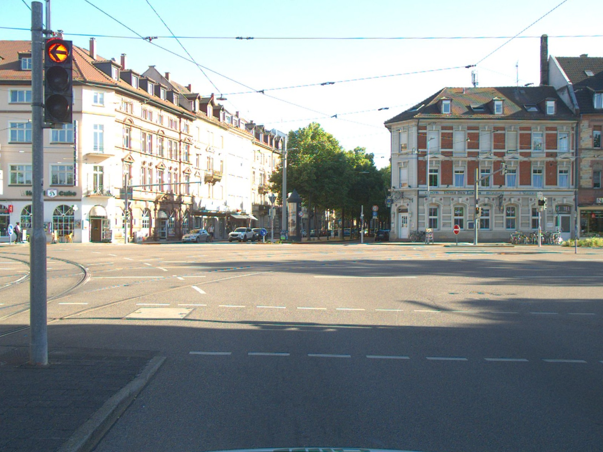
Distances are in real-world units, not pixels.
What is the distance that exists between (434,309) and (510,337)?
2595 millimetres

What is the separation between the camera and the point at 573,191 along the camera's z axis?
58554mm

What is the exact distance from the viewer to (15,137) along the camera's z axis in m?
56.9

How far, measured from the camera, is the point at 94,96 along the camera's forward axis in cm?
5717

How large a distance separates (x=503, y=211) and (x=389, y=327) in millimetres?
52578

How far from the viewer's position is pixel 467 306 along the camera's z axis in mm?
11363

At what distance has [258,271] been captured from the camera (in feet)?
58.7

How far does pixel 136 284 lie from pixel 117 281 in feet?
3.69

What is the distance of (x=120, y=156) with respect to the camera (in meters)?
59.8

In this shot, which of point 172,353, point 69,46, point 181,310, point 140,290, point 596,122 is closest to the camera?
point 69,46

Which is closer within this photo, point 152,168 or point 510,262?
point 510,262

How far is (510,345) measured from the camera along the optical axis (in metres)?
7.79

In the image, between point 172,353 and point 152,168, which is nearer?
point 172,353

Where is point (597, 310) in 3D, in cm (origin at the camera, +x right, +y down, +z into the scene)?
(544, 147, 1130)

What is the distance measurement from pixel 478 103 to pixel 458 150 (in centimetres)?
528

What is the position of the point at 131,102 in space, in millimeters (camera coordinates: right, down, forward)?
(-17367, -12038, 61660)

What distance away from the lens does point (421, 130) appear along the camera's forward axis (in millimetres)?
58048

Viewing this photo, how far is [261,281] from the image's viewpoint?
50.1 ft

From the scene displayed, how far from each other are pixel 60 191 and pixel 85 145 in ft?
15.6

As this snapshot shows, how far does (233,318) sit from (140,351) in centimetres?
247

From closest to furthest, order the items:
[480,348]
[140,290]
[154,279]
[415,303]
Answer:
1. [480,348]
2. [415,303]
3. [140,290]
4. [154,279]

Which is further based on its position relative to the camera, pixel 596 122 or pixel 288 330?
pixel 596 122

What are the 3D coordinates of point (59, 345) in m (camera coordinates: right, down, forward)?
(-2.85, 1.34, 7.13)
